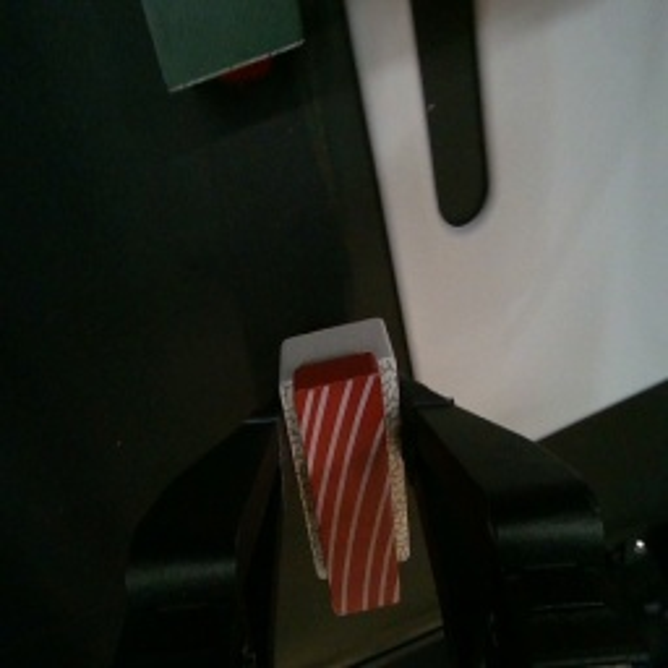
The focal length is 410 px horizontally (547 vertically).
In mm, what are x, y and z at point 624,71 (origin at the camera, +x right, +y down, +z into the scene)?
(117, -81, 164)

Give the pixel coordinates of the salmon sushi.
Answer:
[348, 478]

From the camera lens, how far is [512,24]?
0.507ft

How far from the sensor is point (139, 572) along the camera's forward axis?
0.069 m

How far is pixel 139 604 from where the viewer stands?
6.9 cm

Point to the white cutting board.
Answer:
(559, 249)

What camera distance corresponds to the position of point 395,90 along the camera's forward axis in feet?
0.524

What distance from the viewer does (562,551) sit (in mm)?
72

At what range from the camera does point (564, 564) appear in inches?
2.83

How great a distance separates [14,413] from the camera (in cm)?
19.1

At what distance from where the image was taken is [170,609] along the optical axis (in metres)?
0.069

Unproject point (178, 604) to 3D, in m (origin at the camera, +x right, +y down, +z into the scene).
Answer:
(-0.027, 0.034, 0.069)
